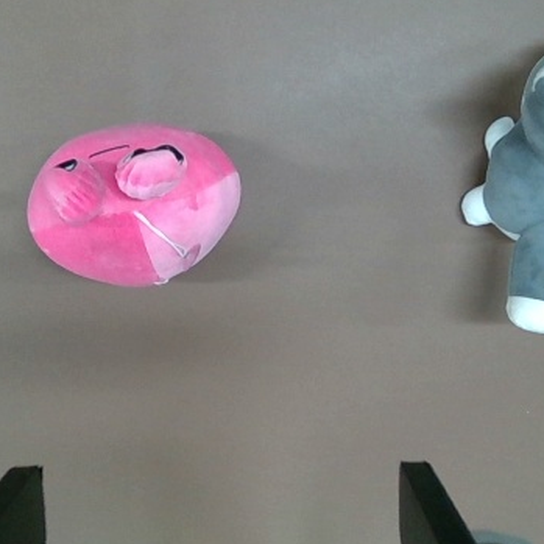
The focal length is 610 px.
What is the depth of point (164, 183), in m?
0.44
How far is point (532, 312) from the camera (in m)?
0.53
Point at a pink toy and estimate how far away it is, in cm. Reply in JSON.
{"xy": [131, 201], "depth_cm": 47.4}
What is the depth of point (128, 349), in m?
0.66
